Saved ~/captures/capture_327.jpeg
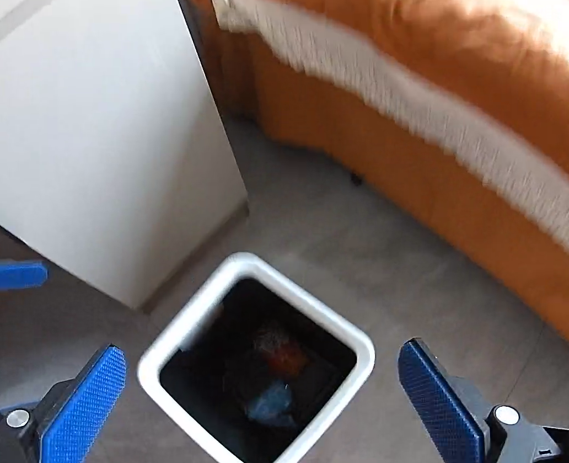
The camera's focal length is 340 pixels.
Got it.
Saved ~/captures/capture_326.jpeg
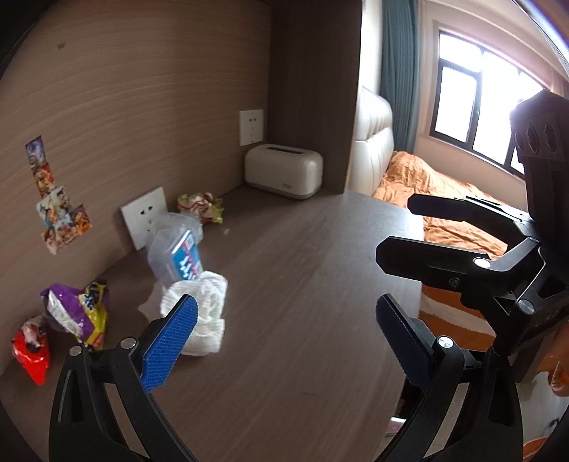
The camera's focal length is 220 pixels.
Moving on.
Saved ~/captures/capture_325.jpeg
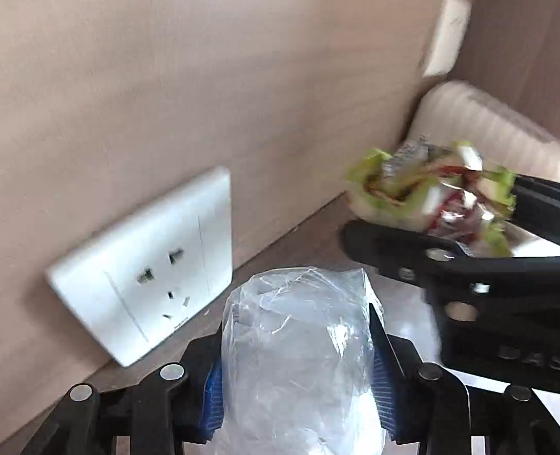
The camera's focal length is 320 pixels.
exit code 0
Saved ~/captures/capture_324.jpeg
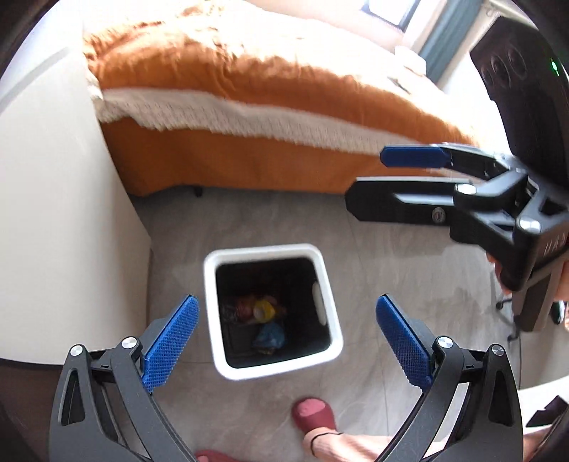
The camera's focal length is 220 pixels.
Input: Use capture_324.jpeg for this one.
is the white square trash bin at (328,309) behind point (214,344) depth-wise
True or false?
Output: True
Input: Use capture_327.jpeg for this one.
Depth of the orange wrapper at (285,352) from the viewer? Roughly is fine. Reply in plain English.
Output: Estimated at 563 mm.
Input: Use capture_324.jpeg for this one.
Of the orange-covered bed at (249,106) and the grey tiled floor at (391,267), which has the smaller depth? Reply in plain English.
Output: That's the orange-covered bed.
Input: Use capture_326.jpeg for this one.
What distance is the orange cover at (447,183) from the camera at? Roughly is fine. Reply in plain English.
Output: Estimated at 1522 mm.
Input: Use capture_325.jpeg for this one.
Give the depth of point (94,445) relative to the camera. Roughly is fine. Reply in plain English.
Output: About 49 mm.
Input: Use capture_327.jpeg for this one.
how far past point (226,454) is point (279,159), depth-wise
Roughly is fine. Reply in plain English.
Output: Just about 545 mm.
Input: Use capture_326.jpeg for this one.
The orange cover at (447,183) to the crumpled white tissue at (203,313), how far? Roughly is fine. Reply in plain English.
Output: The distance is about 2115 mm.
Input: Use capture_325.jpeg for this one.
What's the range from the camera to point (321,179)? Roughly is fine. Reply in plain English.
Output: It's roughly 202 mm from the lens.
